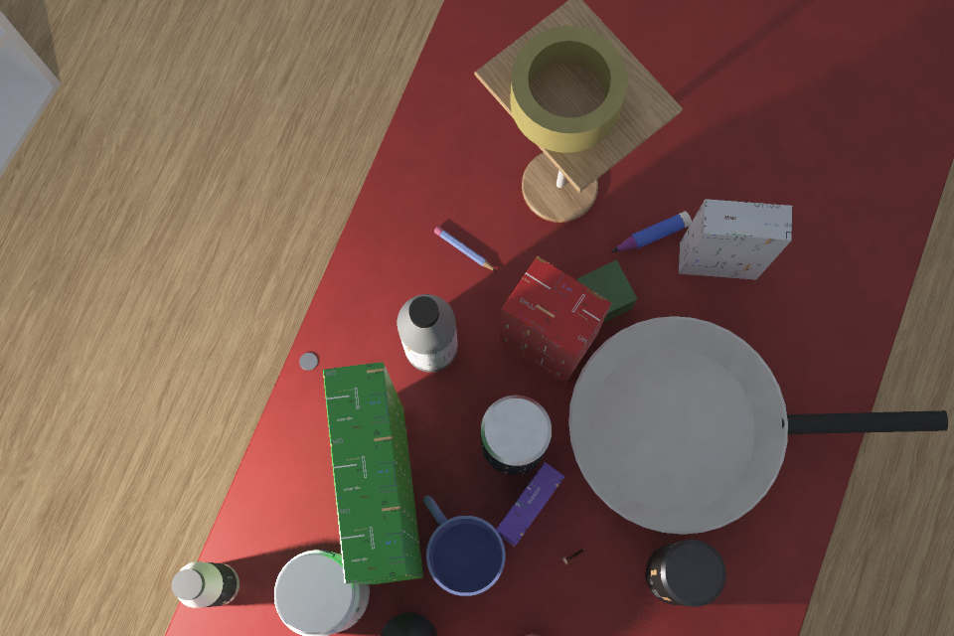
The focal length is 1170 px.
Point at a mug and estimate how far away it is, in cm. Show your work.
Position in the image: (464, 553)
Endpoints: (428, 547), (502, 543)
Size in pixels = sqrt((502 - 428)^2 + (547 - 543)^2) = 74 px
Real size ≈ 8.4 cm
Distance = focal length * real size / size in pixels = 1170 * 8.4 / 74 = 132.8 cm
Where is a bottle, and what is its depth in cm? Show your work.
Position in the image: (428, 332)
Endpoints: (401, 337), (455, 329)
Size in pixels = sqrt((455 - 401)^2 + (337 - 329)^2) = 55 px
Real size ≈ 5.7 cm
Distance = focal length * real size / size in pixels = 1170 * 5.7 / 55 = 121.3 cm
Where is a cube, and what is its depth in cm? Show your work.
Position in the image: (611, 288)
Endpoints: (596, 269), (620, 314)
Size in pixels = sqrt((620 - 596)^2 + (314 - 269)^2) = 51 px
Real size ≈ 5.7 cm
Distance = focal length * real size / size in pixels = 1170 * 5.7 / 51 = 130.8 cm
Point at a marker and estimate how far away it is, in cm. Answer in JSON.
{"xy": [656, 232], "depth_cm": 136.0}
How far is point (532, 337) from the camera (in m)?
1.225
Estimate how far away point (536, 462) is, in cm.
125.3
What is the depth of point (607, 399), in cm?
133.1
